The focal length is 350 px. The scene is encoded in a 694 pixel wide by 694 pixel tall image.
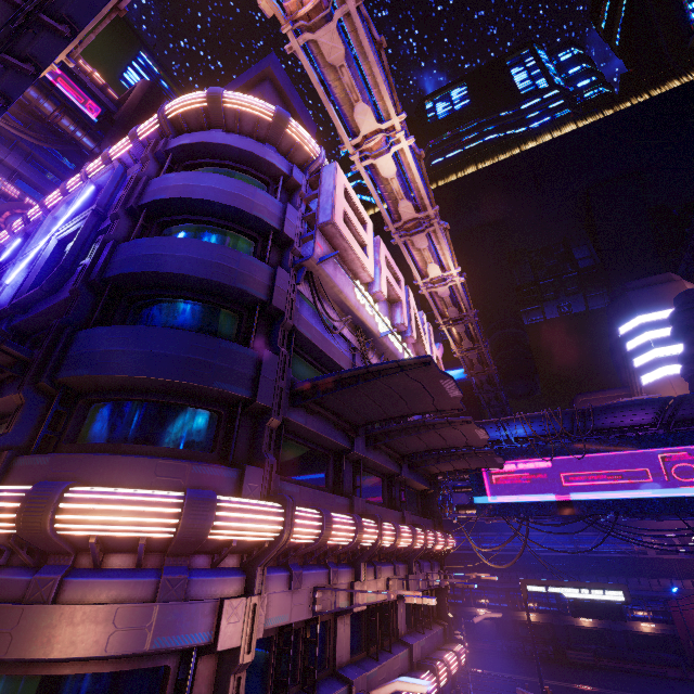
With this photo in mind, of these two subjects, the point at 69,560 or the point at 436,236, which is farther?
the point at 436,236

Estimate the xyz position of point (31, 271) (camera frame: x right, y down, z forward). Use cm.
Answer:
(-1052, -252, 1159)

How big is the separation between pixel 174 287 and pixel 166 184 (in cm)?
400

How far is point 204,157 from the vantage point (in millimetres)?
12469

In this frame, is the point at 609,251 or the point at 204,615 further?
the point at 609,251

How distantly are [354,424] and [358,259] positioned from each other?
20.2ft

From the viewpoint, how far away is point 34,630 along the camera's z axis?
5398 mm

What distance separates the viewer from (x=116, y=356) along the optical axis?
7801 millimetres

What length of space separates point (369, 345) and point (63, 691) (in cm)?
1253

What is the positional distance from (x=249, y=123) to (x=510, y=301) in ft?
246

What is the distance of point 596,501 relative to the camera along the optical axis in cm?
2138

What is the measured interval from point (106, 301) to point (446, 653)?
1920 centimetres

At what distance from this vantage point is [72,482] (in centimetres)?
602

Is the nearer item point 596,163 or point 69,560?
point 69,560

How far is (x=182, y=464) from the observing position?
23.3 ft

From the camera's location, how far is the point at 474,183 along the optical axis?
76438 millimetres

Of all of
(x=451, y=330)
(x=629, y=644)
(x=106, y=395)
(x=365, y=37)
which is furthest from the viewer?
(x=629, y=644)

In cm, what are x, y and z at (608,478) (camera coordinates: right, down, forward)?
(1607, 809, 2130)

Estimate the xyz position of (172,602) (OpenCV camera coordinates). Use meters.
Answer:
(-3.06, 4.50, 6.11)

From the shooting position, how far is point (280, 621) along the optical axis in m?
7.88

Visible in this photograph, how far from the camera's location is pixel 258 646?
26.4 ft

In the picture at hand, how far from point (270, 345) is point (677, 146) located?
286 ft

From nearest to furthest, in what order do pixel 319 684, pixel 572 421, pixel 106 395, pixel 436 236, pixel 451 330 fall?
pixel 106 395
pixel 319 684
pixel 436 236
pixel 572 421
pixel 451 330
